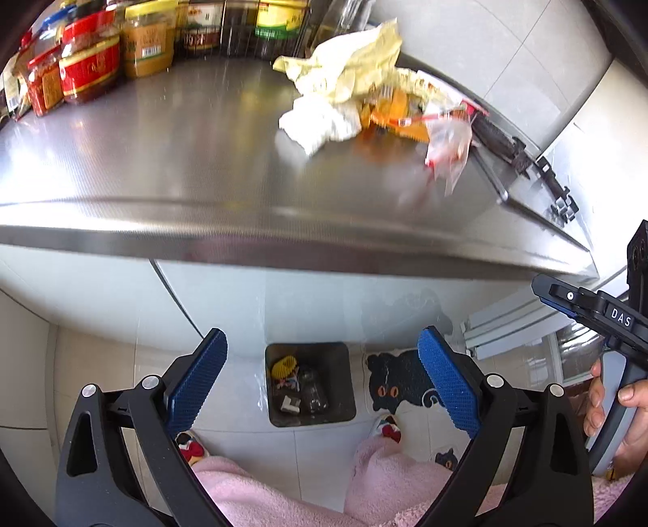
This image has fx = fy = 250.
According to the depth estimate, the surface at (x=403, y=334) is 61.5 cm from the camera.
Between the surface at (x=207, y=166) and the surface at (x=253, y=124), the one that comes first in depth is the surface at (x=207, y=166).
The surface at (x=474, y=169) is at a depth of 28.1 cm.
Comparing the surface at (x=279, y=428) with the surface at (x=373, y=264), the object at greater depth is the surface at (x=279, y=428).
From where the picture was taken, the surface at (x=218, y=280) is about 22.6 cm away.
